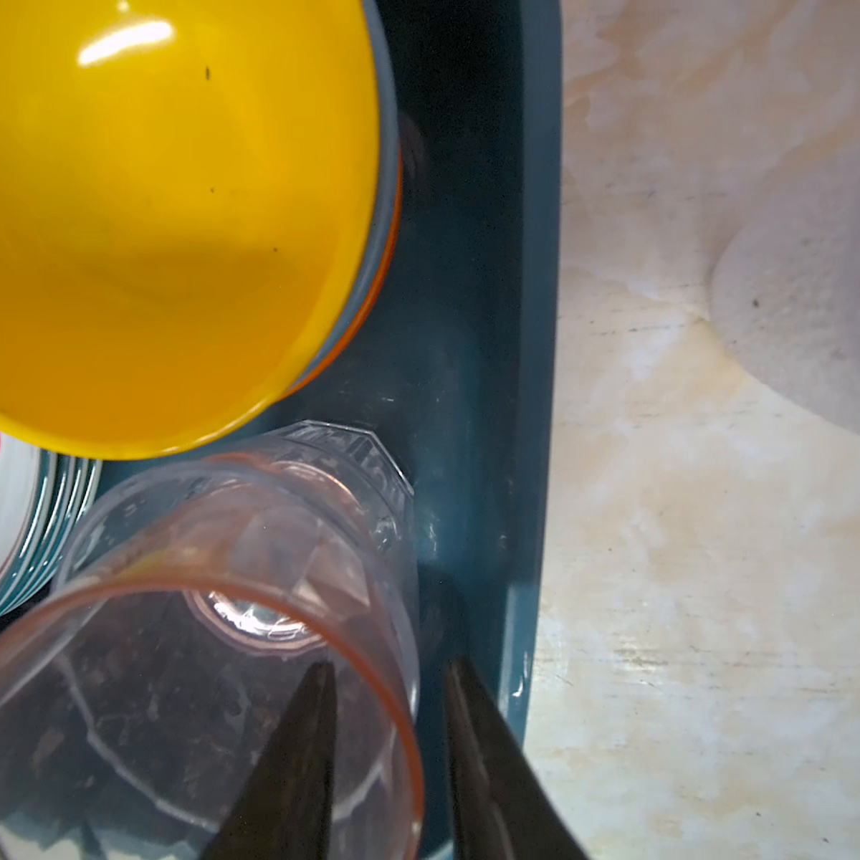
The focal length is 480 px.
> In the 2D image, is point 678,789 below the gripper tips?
yes
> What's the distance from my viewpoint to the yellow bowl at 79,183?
4.8 inches
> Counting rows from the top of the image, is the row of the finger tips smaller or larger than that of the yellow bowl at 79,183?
larger
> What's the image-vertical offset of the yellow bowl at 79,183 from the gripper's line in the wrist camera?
3.2 inches up
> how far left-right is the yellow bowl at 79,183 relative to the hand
3.0 inches left
